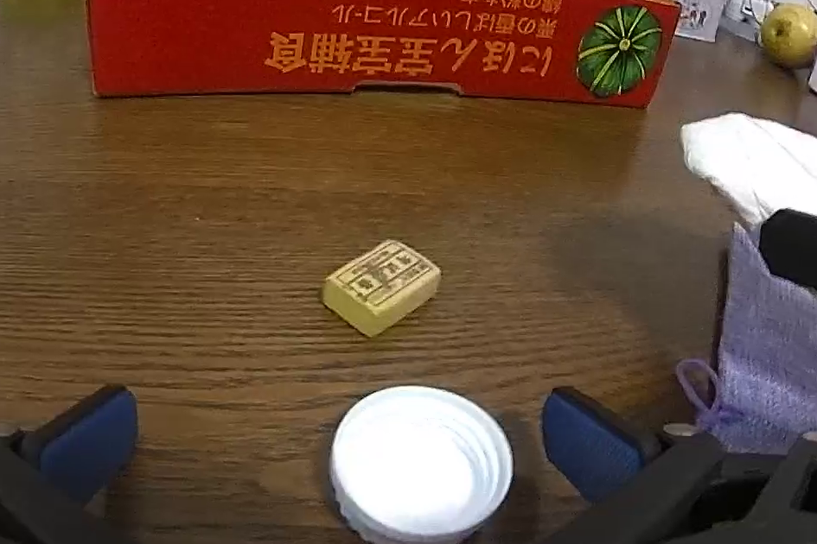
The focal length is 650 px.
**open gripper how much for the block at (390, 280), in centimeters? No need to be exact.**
2 centimeters

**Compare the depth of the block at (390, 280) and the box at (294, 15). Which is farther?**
the box

